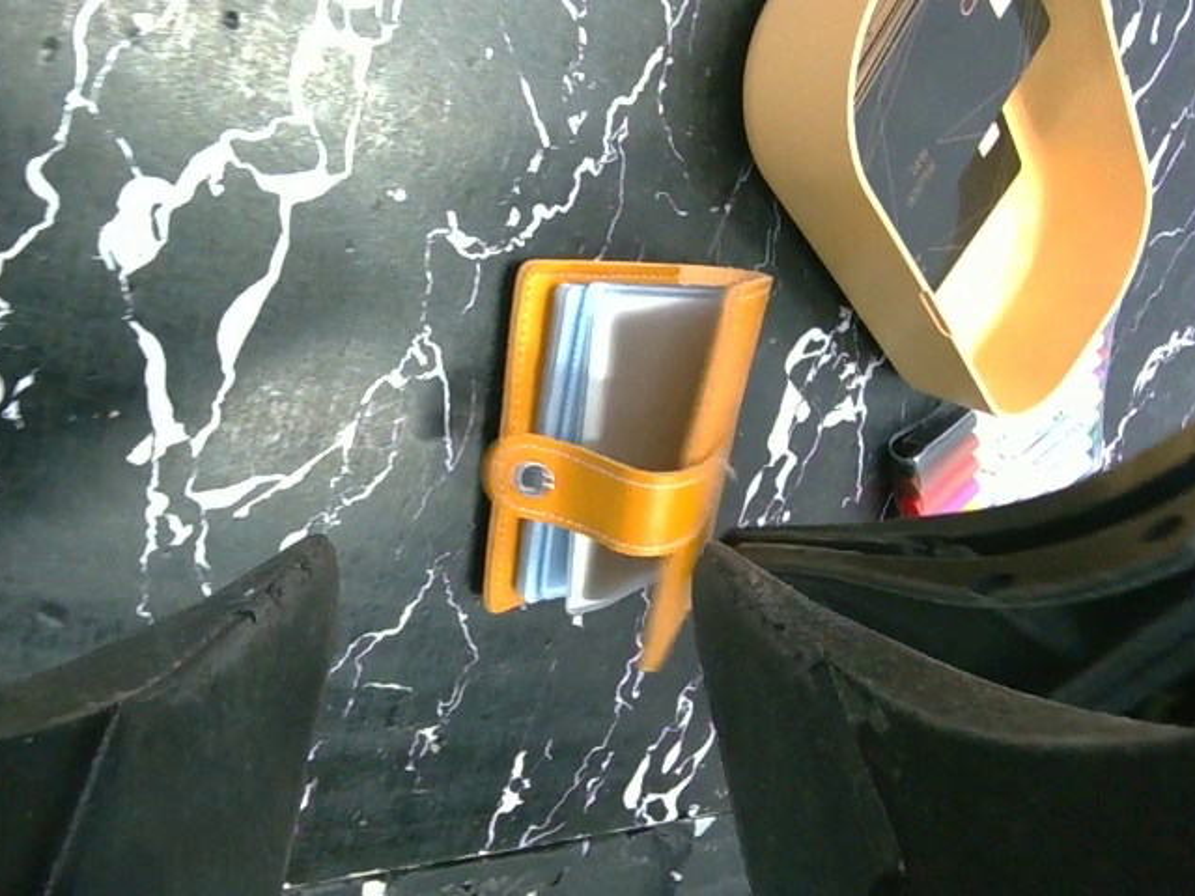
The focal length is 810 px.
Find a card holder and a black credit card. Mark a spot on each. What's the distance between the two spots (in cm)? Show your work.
Card holder: pixel (641, 512), depth ~ 19.1 cm
Black credit card: pixel (949, 47), depth ~ 22.6 cm
Offset in the image plane ~ 15.9 cm
Depth offset = 22.6 - 19.1 = 3.5 cm
Straight-line distance = sqrt(offset in the image plane**2 + depth offset**2) = sqrt(15.9**2 + 3.5**2) = 16.3 cm
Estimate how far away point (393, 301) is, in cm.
19.9
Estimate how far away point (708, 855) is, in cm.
37.9
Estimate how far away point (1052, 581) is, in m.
0.160
